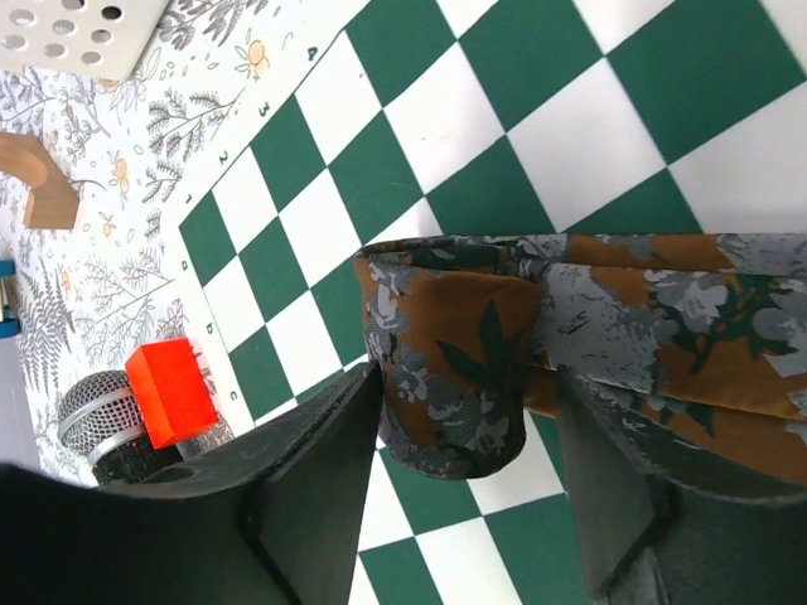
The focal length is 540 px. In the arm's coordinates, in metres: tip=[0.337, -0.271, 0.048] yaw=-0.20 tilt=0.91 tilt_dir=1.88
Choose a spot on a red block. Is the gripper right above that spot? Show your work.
Red block: pixel (168, 383)
Where the gripper would land: (465, 376)
Offset right in the image ≈ -0.197 m
Offset up in the image ≈ -0.036 m
Image right, in the arm's axes = (cos(yaw), sin(yaw)) = (cos(-0.20), sin(-0.20)) = (0.980, -0.199)
Image up, in the arm's axes = (-sin(yaw), cos(yaw)) = (0.199, 0.980)
Move = offset right × image right + offset up × image up = -0.197 × (0.980, -0.199) + (-0.036) × (0.199, 0.980) = (-0.200, 0.004) m
New position = tip + move = (0.337, -0.271) + (-0.200, 0.004) = (0.137, -0.267) m
Distance to move = √((-0.200)² + 0.004²) = 0.200 m
Lined up (within 0.02 m)? 0.200 ≥ 0.02, so no
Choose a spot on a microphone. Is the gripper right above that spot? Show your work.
Microphone: pixel (101, 419)
Where the gripper would land: (465, 376)
Offset right in the image ≈ -0.224 m
Offset up in the image ≈ -0.054 m
Image right, in the arm's axes = (cos(yaw), sin(yaw)) = (cos(-0.20), sin(-0.20)) = (0.980, -0.199)
Image up, in the arm's axes = (-sin(yaw), cos(yaw)) = (0.199, 0.980)
Move = offset right × image right + offset up × image up = -0.224 × (0.980, -0.199) + (-0.054) × (0.199, 0.980) = (-0.230, -0.008) m
New position = tip + move = (0.337, -0.271) + (-0.230, -0.008) = (0.107, -0.279) m
Distance to move = √((-0.230)² + (-0.008)²) = 0.230 m
Lined up (within 0.02 m)? 0.230 ≥ 0.02, so no
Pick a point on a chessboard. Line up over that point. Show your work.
Chessboard: pixel (472, 116)
Where the gripper would land: (465, 376)
Offset right in the image ≈ -0.020 m
Offset up in the image ≈ 0.078 m
Image right, in the arm's axes = (cos(yaw), sin(yaw)) = (cos(-0.20), sin(-0.20)) = (0.980, -0.199)
Image up, in the arm's axes = (-sin(yaw), cos(yaw)) = (0.199, 0.980)
Move = offset right × image right + offset up × image up = -0.020 × (0.980, -0.199) + 0.078 × (0.199, 0.980) = (-0.004, 0.080) m
New position = tip + move = (0.337, -0.271) + (-0.004, 0.080) = (0.333, -0.191) m
Distance to move = √((-0.004)² + 0.080²) = 0.080 m
Already lined up (within 0.02 m)? 0.080 ≥ 0.02, so no
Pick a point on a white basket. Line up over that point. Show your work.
White basket: pixel (78, 37)
Where the gripper would land: (465, 376)
Offset right in the image ≈ -0.225 m
Offset up in the image ≈ 0.134 m
Image right, in the arm's axes = (cos(yaw), sin(yaw)) = (cos(-0.20), sin(-0.20)) = (0.980, -0.199)
Image up, in the arm's axes = (-sin(yaw), cos(yaw)) = (0.199, 0.980)
Move = offset right × image right + offset up × image up = -0.225 × (0.980, -0.199) + 0.134 × (0.199, 0.980) = (-0.194, 0.176) m
New position = tip + move = (0.337, -0.271) + (-0.194, 0.176) = (0.143, -0.095) m
Distance to move = √((-0.194)² + 0.176²) = 0.262 m
Already lined up (within 0.02 m)? 0.262 ≥ 0.02, so no
